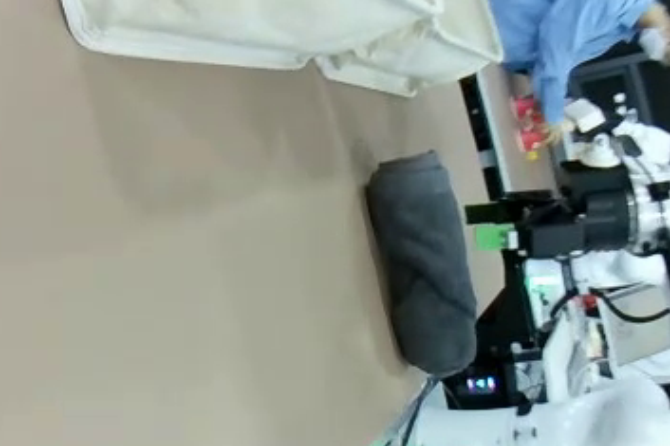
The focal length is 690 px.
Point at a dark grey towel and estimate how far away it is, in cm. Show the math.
Position in the image: (420, 260)
Opposite edges: (402, 158), (447, 375)
Apparent span = √((447 - 402)² + (375 - 158)²) = 222 px
Physical span ≈ 20.9 cm
Depth = focal length · physical span / apparent span = 690 · 20.9 / 222 = 65.0 cm
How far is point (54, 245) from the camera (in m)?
0.314
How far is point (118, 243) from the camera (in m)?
0.351
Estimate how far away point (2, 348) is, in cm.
28.0
